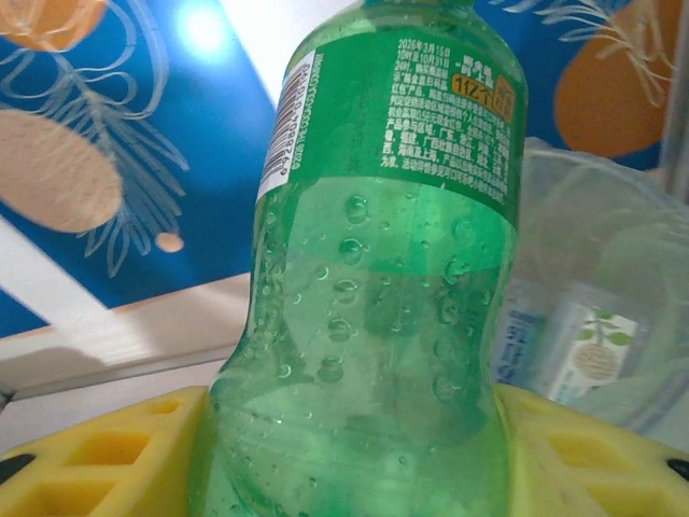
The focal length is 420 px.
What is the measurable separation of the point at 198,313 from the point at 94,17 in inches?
16.87

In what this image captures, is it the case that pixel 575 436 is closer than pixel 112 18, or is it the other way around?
pixel 575 436

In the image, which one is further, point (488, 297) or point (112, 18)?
point (112, 18)

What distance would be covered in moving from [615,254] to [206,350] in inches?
25.21

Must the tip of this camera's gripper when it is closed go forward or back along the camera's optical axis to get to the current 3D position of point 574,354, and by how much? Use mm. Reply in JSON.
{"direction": "forward", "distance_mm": 170}

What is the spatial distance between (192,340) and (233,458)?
714 millimetres

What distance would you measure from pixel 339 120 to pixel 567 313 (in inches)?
9.76

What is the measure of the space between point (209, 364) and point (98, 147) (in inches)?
14.79

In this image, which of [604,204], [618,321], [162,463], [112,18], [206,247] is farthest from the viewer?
[206,247]

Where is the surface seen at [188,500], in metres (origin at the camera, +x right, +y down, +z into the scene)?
(-0.028, 0.045, 0.078)

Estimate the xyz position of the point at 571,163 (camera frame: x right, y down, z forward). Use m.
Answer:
(0.164, -0.068, 0.301)

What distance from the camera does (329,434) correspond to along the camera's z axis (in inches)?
2.64

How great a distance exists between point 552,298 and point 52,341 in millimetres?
819

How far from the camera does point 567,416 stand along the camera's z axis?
77mm

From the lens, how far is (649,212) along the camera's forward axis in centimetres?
25.5

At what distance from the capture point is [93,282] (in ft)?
2.10

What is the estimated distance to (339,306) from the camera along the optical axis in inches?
2.89

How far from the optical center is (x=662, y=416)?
0.585 feet

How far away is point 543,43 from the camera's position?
1.266 ft

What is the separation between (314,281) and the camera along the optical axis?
0.250 feet

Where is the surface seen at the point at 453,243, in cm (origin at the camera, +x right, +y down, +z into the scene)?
(2.0, -0.3, 7.7)

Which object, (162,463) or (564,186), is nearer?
(162,463)

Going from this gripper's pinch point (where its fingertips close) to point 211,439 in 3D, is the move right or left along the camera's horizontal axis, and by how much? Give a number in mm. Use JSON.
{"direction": "left", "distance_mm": 25}

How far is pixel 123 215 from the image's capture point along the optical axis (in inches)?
21.57

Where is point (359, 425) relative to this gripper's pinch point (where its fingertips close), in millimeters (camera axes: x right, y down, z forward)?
(1, -7, -26)

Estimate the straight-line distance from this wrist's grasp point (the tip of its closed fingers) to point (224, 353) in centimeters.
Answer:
66.3

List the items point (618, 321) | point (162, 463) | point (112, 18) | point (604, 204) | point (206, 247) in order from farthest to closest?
point (206, 247)
point (112, 18)
point (604, 204)
point (618, 321)
point (162, 463)
